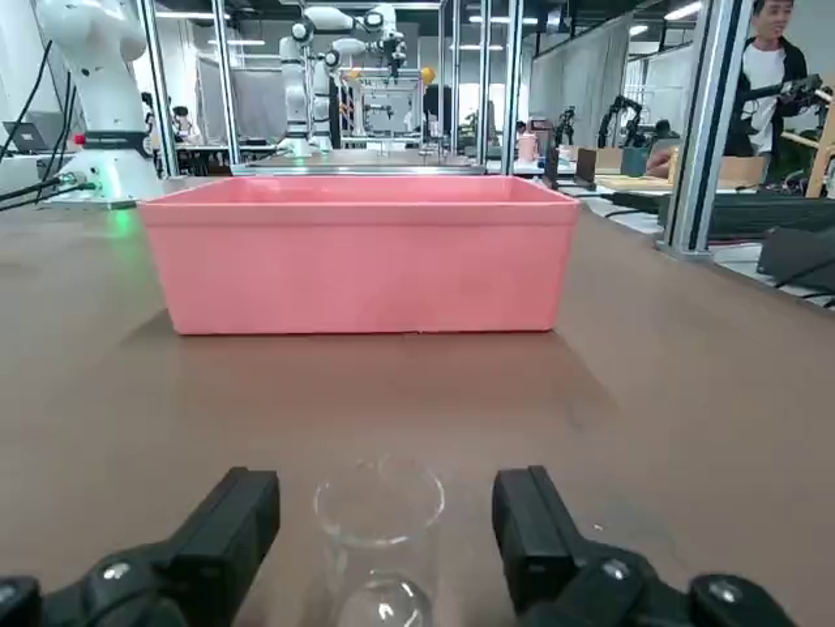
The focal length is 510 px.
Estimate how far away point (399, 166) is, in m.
2.400
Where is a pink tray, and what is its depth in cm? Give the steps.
Position in the image: (277, 254)
Edges: (155, 256), (568, 252)
Size in pixels = sqrt((568 - 155)^2 + (256 - 252)^2) = 413 px
Actual size ≈ 30.1 cm
Distance = focal length * actual size / size in pixels = 510 * 30.1 / 413 = 37.2 cm
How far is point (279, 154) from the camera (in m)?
2.898
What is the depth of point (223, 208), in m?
0.348
